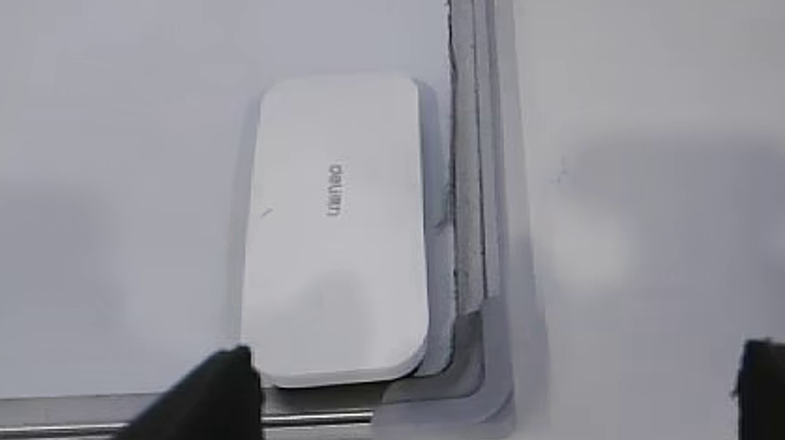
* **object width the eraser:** 61 millimetres
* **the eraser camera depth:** 327 millimetres
